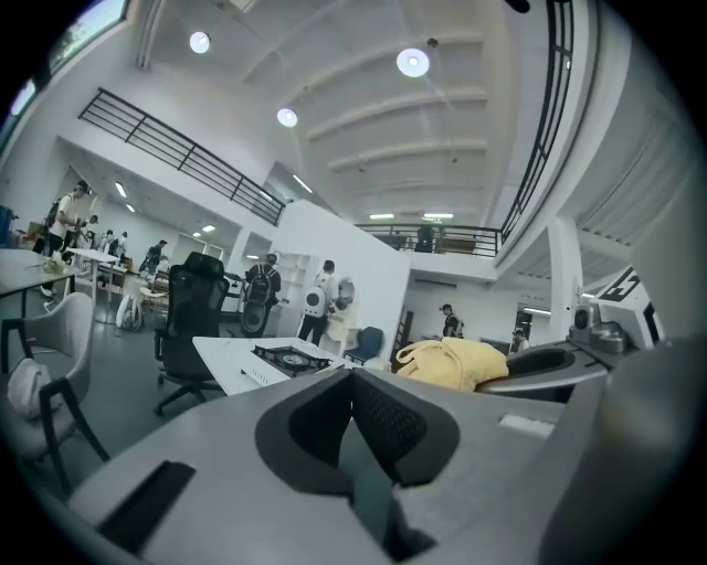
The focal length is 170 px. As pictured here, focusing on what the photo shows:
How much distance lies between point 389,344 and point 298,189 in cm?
605.1

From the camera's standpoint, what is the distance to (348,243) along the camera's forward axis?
10.649ft

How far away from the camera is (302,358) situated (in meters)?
0.611

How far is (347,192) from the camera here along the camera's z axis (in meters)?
6.930

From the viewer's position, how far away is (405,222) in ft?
22.326

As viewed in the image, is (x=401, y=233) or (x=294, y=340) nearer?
(x=294, y=340)

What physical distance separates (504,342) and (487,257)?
233.9 centimetres

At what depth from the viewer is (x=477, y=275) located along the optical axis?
3.332m

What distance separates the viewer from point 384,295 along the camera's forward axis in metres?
2.734

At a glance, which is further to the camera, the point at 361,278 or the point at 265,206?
the point at 265,206

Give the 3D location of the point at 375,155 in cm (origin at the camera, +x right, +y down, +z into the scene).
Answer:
(77.5, -430.7, 468.6)

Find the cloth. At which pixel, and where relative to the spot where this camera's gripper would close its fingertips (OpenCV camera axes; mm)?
[455,361], offset (75, 7, 4)

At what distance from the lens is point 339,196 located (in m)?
6.581

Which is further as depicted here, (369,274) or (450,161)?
(450,161)

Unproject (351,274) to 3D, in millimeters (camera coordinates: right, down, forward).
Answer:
(5, -202, 3062)

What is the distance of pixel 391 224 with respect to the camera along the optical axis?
4638 mm

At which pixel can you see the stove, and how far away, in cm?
(291, 359), 56.7 cm

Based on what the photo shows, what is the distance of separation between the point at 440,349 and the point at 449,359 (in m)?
0.016

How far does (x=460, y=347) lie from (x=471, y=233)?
16.517 feet
